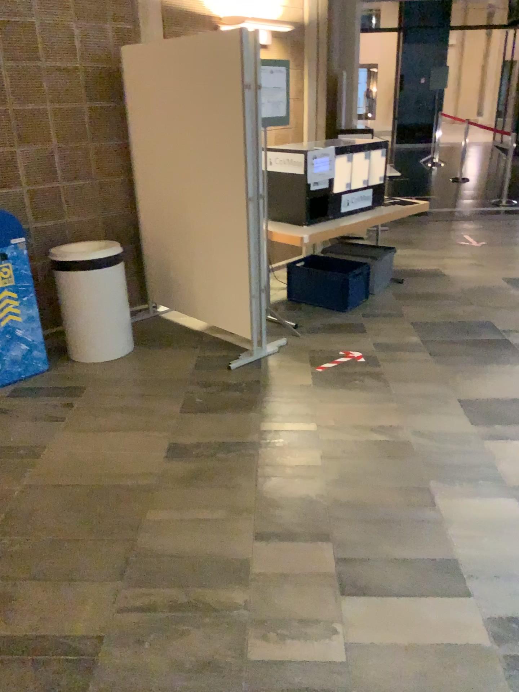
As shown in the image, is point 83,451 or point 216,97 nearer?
point 83,451

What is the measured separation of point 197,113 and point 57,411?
1.95 metres

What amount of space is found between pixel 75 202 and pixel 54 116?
59 centimetres

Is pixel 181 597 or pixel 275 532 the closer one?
pixel 181 597

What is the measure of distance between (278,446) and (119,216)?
2.40m

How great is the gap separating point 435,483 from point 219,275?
196cm

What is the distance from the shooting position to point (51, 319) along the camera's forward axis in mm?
4078

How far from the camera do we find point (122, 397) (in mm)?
3355

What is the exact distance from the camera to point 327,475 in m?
2.59

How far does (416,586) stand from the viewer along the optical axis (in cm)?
198

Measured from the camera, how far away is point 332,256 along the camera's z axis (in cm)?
489

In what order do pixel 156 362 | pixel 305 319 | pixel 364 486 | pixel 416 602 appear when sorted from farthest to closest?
pixel 305 319, pixel 156 362, pixel 364 486, pixel 416 602

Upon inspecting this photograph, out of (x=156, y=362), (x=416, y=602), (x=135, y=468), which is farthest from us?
(x=156, y=362)

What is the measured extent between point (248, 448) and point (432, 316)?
2240 millimetres

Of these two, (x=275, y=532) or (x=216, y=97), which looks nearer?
(x=275, y=532)

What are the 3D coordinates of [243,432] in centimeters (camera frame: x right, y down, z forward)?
(-8, 49, 296)

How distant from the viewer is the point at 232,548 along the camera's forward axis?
7.16 ft

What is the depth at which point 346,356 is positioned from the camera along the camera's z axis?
3.75 meters

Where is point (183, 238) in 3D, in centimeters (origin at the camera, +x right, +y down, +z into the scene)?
(-52, -70, 397)

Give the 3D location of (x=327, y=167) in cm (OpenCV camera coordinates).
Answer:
(50, -125, 419)

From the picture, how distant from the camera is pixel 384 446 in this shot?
110 inches

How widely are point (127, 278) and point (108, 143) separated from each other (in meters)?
1.02

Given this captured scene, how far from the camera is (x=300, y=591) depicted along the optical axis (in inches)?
77.8
